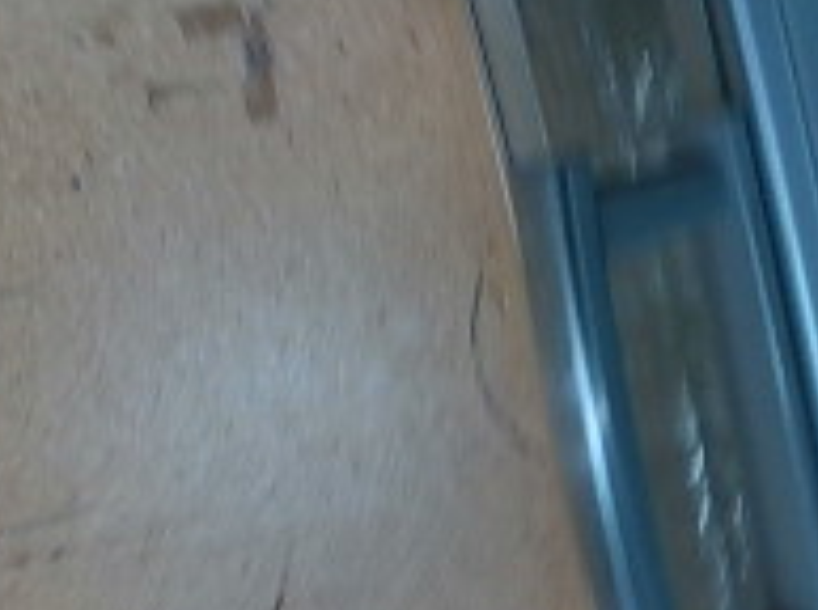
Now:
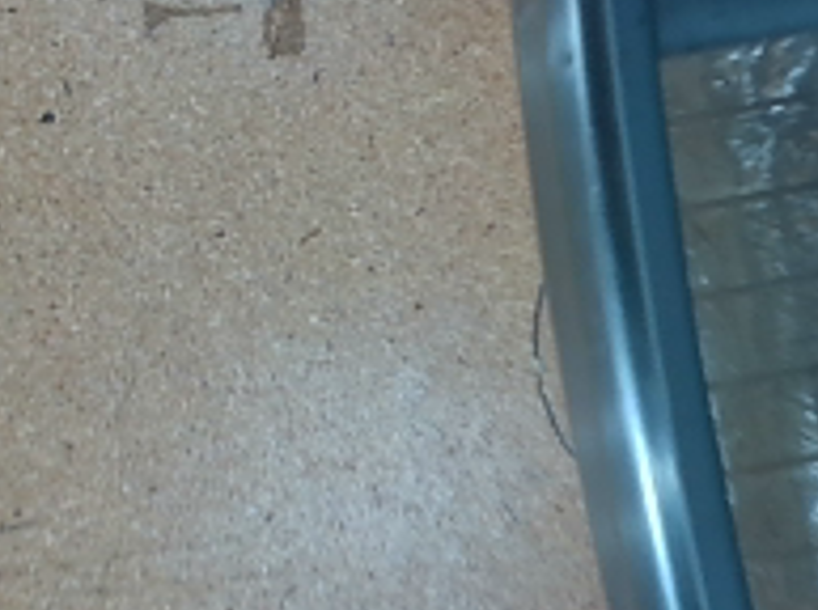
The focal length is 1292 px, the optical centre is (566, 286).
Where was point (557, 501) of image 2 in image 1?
[496, 463]
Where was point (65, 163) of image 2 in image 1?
[92, 219]
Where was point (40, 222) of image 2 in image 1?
[76, 269]
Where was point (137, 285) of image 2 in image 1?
[158, 315]
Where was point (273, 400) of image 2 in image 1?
[271, 400]
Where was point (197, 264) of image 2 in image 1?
[204, 294]
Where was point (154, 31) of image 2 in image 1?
[156, 106]
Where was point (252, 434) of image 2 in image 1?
[256, 428]
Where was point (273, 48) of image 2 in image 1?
[252, 114]
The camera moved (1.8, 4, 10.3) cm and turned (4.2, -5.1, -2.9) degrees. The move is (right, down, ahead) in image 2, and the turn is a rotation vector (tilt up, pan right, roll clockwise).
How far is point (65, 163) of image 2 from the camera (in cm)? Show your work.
Same point in image 1: (92, 219)
Lens distortion: small
With the camera's turn undone = (92, 219) rotated by (-4.2, 5.1, 2.9) degrees = (221, 294)
Disparity in x = 221 - 65 = 156 px
Pixels from centre = 221 - 566 = -345 px
Depth = (focal length × move right - pixels from centre × move ahead) / disparity = (1292 × 1.8 - (-345) × 10.3) / 156 = (2325.6 - (-3553.5)) / 156 = 5879.1 / 156 = 37.7 cm
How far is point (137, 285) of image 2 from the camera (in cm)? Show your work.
Same point in image 1: (158, 315)
Lens distortion: small
With the camera's turn undone = (158, 315) rotated by (-4.2, 5.1, 2.9) degrees = (277, 391)
Disparity in x = 277 - 137 = 140 px
Pixels from centre = 277 - 566 = -289 px
Depth = (focal length × move right - pixels from centre × move ahead) / disparity = (1292 × 1.8 - (-289) × 10.3) / 140 = (2325.6 - (-2976.7)) / 140 = 5302.3 / 140 = 37.9 cm
